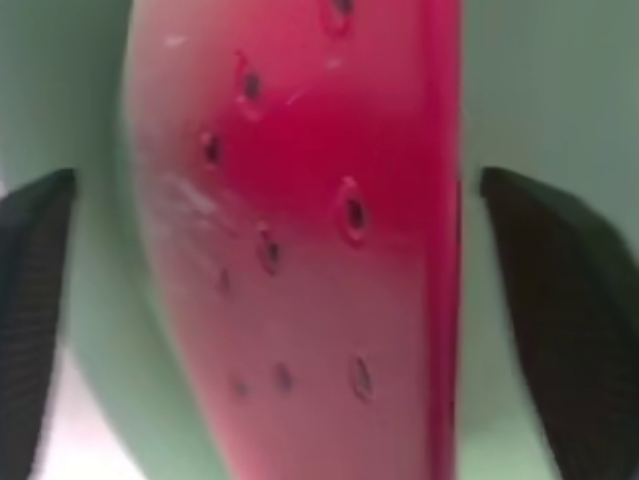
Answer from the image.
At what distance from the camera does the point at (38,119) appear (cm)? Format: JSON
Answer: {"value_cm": 12.9}
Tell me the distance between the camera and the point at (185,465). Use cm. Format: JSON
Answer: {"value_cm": 16.7}
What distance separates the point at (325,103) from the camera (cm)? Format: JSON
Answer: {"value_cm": 9.9}
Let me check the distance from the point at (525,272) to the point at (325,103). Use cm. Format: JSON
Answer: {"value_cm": 4.1}
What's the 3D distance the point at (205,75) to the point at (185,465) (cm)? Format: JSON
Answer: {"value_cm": 9.0}
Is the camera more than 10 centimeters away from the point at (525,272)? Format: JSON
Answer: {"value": true}
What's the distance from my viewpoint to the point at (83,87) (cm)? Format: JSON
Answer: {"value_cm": 12.9}
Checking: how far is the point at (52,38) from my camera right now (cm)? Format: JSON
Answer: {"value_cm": 12.3}
